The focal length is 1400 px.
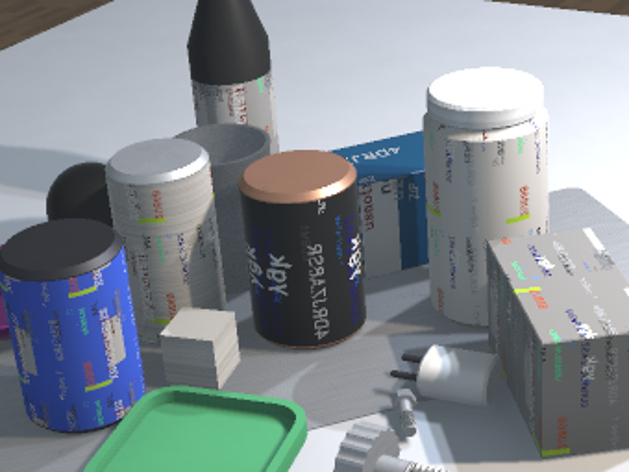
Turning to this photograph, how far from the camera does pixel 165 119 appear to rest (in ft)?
4.166

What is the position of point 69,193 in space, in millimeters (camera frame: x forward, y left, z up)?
(1000, 177, 31)

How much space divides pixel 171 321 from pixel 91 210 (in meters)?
0.169

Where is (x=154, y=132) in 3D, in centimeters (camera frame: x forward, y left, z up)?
(124.4, 14.3, 9.3)

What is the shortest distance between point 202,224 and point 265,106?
0.578ft

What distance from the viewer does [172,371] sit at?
0.857 meters

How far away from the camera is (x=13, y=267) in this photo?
0.779m

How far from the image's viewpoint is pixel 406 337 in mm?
892

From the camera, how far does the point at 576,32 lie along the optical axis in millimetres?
1390

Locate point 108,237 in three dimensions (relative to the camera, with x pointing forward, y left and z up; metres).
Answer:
(0.803, 0.119, -0.001)

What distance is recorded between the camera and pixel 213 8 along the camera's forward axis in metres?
0.990

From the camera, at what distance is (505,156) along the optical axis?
835 mm

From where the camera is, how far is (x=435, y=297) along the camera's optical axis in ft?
2.966

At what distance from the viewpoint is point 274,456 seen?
0.782 metres
